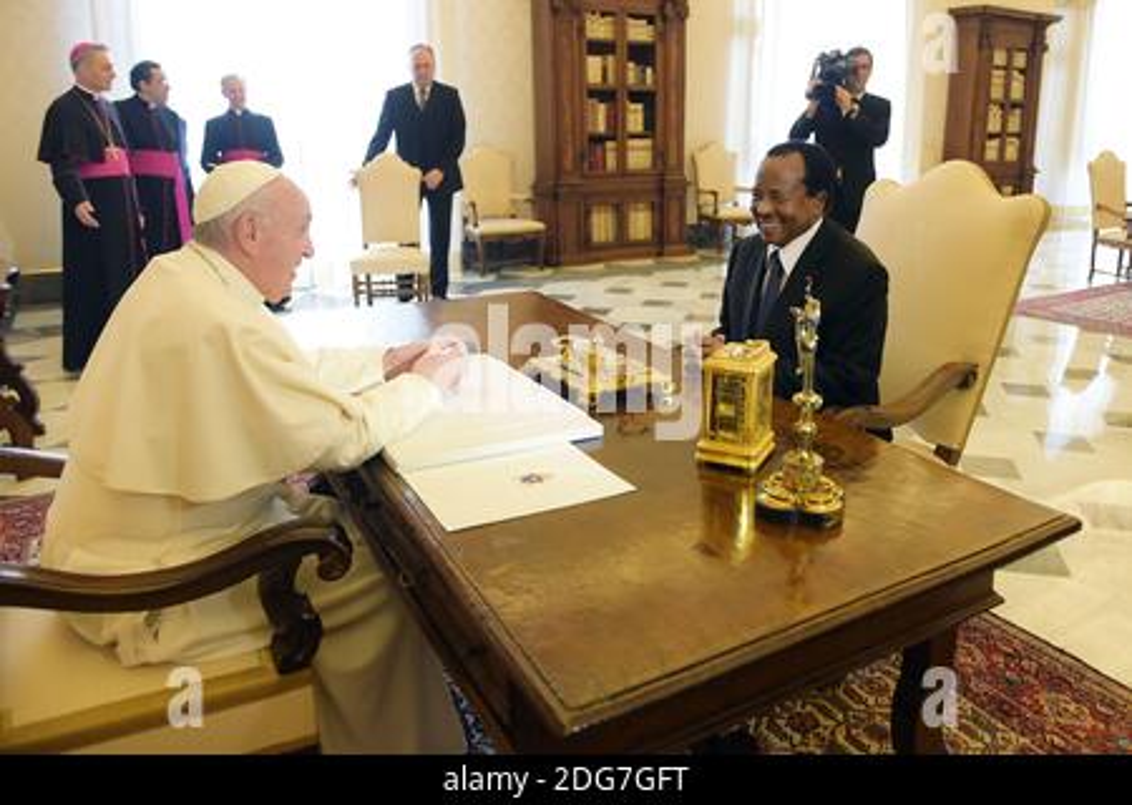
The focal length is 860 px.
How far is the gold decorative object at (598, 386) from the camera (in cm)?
186.9
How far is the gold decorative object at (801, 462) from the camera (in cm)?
122.0
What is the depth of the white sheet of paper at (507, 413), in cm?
154.7
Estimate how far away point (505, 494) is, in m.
1.33
